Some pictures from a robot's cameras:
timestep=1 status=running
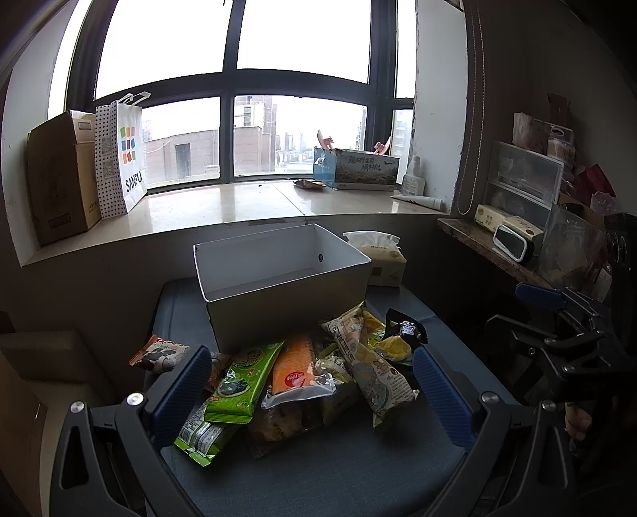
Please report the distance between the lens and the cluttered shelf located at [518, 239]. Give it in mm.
~500 millimeters.
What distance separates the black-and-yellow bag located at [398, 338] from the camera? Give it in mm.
~325 millimeters.
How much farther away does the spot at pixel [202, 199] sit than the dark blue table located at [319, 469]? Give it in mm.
~500 millimeters.
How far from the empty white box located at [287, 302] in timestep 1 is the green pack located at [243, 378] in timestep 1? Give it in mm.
~137 millimeters.
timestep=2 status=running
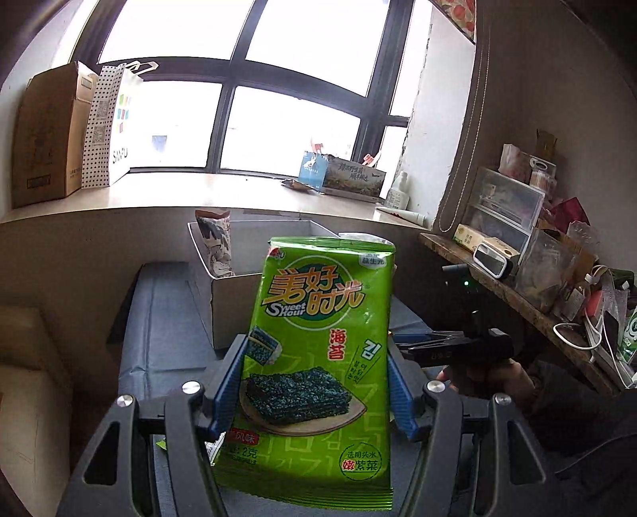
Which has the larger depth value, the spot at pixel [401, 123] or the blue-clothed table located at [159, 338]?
The spot at pixel [401, 123].
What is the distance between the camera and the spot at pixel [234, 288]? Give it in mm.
~291 millimeters.
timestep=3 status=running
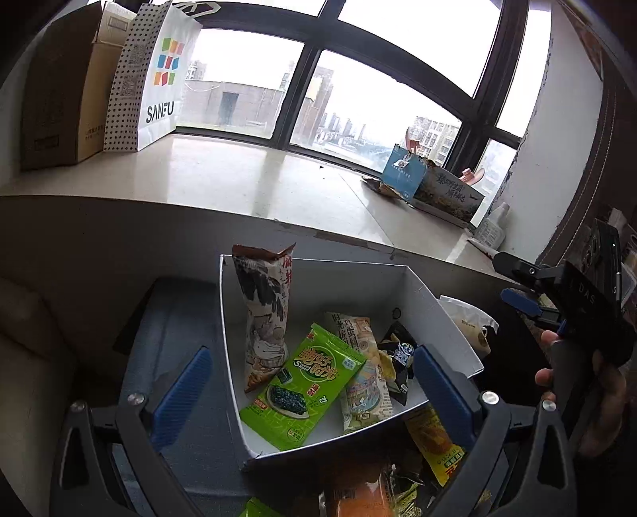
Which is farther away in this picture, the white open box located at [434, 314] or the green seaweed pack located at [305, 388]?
The white open box.
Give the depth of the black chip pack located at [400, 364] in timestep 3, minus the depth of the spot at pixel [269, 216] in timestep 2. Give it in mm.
-259 millimeters.
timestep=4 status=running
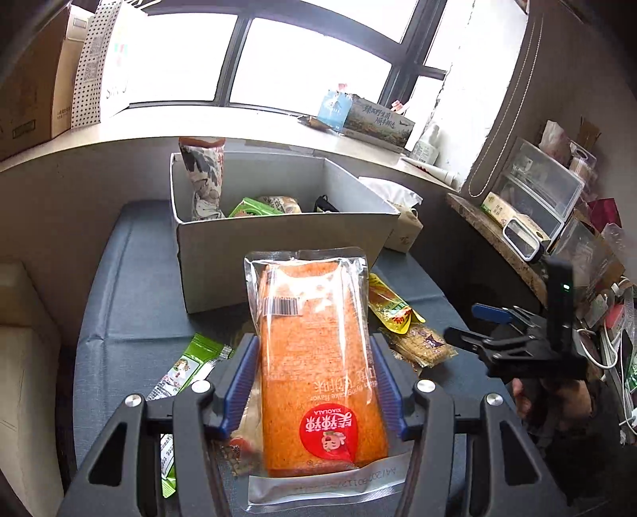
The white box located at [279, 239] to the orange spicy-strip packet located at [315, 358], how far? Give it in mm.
~159 millimeters.
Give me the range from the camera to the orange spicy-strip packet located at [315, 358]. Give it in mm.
~111 millimeters.
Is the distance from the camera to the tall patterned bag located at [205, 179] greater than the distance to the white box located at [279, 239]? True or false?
True.
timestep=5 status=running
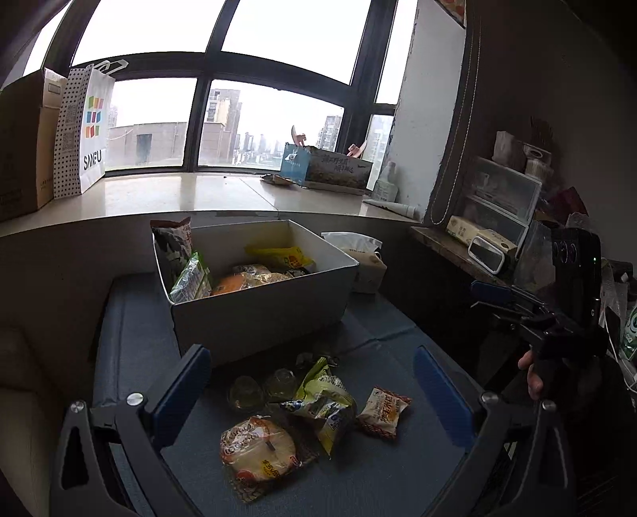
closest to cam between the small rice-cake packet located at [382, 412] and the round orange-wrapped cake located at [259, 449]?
The round orange-wrapped cake.
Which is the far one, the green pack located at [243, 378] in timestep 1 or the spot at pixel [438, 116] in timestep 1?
The spot at pixel [438, 116] in timestep 1.
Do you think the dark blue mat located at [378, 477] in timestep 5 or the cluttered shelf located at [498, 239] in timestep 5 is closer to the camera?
The dark blue mat.
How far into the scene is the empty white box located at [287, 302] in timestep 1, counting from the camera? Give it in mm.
~379 millimeters.
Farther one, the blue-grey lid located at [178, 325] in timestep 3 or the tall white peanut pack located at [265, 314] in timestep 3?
The blue-grey lid.
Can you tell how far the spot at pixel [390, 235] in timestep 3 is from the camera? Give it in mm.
~436 millimeters.
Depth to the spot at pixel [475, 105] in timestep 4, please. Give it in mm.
~548 millimeters.
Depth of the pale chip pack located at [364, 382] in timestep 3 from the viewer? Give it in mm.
~266 millimeters.
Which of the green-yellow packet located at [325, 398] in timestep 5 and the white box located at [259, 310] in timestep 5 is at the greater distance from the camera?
The white box.
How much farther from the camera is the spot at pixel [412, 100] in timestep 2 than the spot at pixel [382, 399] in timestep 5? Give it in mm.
614 millimeters.
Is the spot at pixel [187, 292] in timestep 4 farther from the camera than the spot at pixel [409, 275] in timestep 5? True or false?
False.
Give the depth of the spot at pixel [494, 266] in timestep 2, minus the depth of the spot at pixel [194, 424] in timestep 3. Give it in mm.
390 millimeters.
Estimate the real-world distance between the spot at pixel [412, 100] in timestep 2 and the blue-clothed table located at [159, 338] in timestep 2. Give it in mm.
~1327 millimeters.
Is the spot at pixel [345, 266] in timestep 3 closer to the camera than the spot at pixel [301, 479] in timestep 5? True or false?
False.
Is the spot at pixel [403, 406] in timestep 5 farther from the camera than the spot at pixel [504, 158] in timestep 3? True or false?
False.
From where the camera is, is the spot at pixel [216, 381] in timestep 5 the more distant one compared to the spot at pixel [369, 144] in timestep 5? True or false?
False.
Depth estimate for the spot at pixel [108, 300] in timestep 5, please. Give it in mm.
~340 millimeters.
